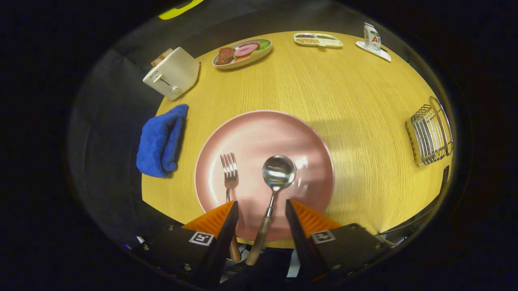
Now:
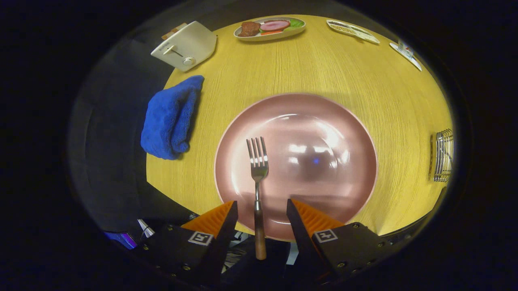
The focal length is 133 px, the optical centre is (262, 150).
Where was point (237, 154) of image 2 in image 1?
[213, 169]
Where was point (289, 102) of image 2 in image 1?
[250, 120]
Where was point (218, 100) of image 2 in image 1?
[199, 125]
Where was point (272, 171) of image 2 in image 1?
[241, 182]
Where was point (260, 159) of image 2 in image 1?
[231, 171]
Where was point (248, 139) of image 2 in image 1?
[221, 154]
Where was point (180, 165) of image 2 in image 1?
[170, 182]
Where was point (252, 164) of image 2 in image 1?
[225, 176]
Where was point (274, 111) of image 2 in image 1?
[241, 128]
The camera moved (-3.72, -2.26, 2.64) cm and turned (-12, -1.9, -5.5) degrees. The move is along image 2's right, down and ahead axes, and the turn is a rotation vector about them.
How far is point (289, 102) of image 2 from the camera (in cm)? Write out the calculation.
Same point in image 1: (250, 120)
Lens distortion: too large to triangulate
Depth ≈ 14.5 cm
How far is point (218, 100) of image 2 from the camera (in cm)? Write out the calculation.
Same point in image 1: (199, 125)
Lens distortion: too large to triangulate
Depth ≈ 21.0 cm
